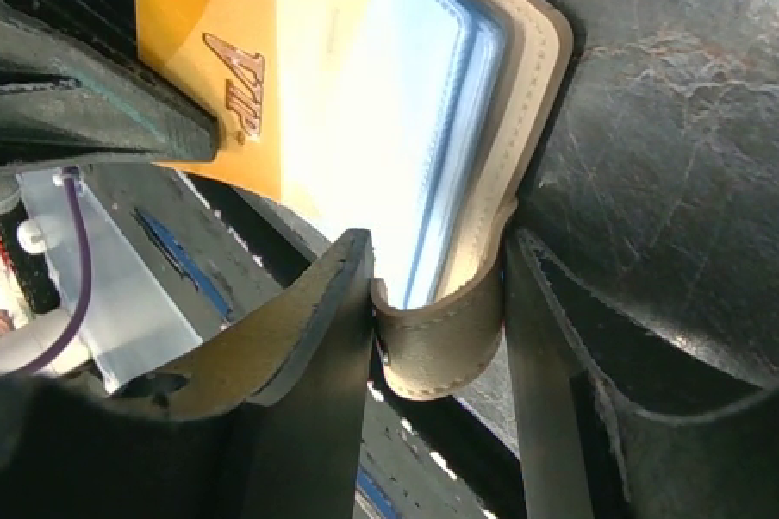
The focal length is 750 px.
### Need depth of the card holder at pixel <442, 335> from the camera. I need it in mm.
142

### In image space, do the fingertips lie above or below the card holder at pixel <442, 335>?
above

